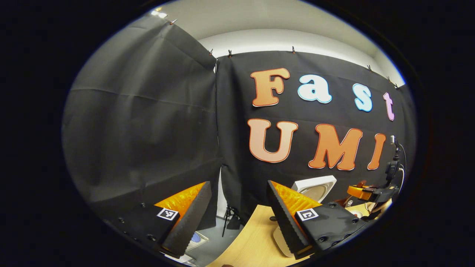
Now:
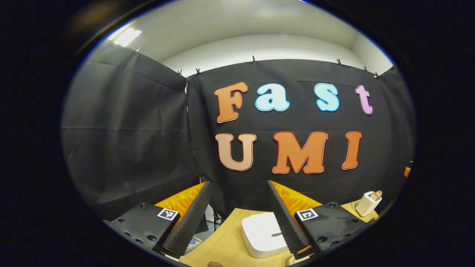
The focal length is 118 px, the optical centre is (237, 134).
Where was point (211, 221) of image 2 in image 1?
[222, 218]
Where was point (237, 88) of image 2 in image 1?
[278, 73]
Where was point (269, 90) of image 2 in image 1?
[312, 81]
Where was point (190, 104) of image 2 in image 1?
[219, 84]
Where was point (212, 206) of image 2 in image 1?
[227, 201]
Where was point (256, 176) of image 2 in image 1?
[289, 169]
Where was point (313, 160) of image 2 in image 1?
[347, 156]
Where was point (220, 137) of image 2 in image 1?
[254, 122]
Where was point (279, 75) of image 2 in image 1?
[320, 68]
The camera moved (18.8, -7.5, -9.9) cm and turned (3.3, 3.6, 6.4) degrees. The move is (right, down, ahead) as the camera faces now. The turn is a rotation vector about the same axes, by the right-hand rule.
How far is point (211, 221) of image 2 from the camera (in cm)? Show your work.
Match in image 1: (222, 218)
Lens distortion: too large to triangulate
Depth by eye ≈ 98.2 cm
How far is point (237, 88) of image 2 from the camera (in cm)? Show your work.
Match in image 1: (278, 73)
Lens distortion: too large to triangulate
Depth by eye ≈ 83.6 cm
